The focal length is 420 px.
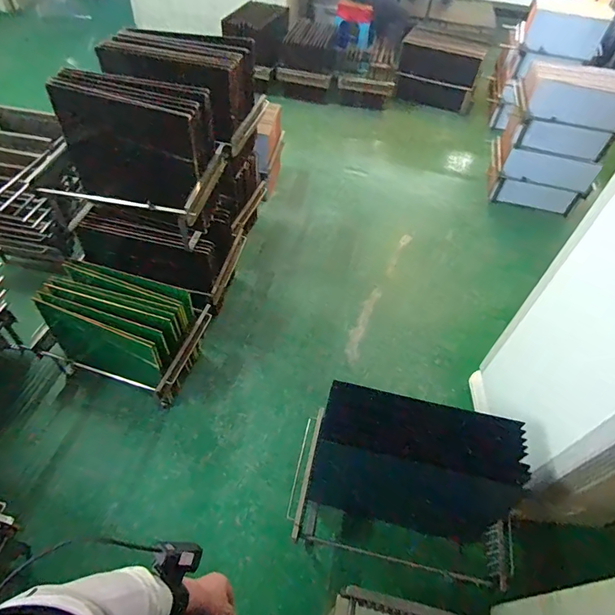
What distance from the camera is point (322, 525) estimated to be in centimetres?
138.7

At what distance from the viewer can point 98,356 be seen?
1810mm

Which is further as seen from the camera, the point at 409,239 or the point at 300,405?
the point at 409,239

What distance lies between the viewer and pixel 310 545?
1.357m

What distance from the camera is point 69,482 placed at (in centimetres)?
141.4

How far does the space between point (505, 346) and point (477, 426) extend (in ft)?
1.513

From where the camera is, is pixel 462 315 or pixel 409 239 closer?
pixel 462 315

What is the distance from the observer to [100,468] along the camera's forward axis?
4.778ft

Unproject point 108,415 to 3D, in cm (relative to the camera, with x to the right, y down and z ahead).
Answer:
(-74.7, 40.4, 156.1)

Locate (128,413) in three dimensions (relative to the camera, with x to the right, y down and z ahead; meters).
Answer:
(-0.675, 0.400, 1.574)

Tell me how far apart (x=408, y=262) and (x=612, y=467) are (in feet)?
5.024

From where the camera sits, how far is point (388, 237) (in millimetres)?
2638

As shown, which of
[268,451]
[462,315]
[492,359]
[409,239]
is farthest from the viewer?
[409,239]

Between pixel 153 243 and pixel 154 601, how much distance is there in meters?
1.572

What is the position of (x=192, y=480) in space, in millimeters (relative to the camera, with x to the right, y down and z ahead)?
(-406, 610, 1475)

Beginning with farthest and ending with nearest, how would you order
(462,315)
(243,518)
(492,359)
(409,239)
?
(409,239), (462,315), (492,359), (243,518)

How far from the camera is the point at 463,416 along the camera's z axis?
1.321m

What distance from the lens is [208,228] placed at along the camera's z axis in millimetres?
1735

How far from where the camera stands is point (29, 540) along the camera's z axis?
128.0 centimetres

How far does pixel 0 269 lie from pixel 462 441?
1.726 metres

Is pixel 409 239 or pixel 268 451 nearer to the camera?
pixel 268 451

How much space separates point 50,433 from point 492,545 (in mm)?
1517

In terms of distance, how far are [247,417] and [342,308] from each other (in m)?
0.785
